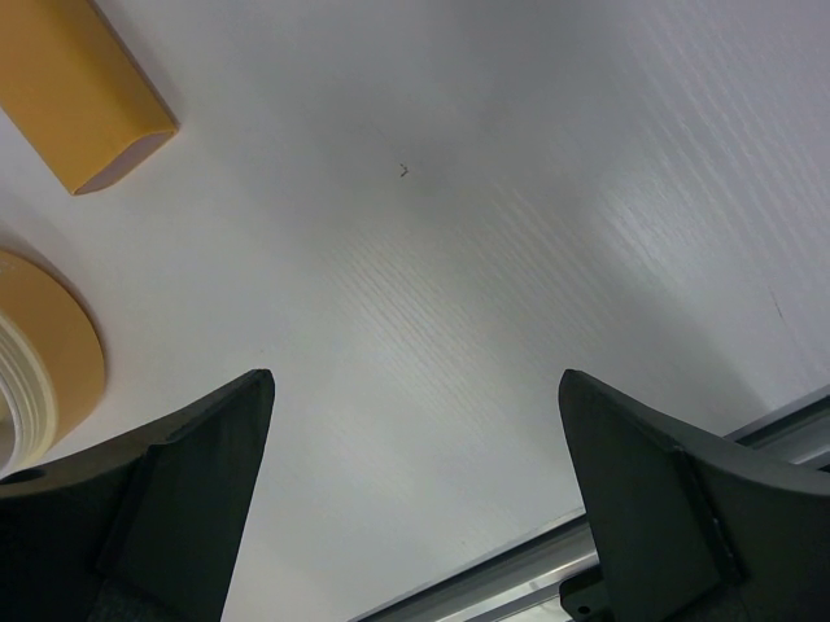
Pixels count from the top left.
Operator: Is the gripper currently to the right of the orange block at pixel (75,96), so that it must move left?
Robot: Yes
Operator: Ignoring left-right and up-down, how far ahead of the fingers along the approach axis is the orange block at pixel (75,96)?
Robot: Approx. 4.3 inches
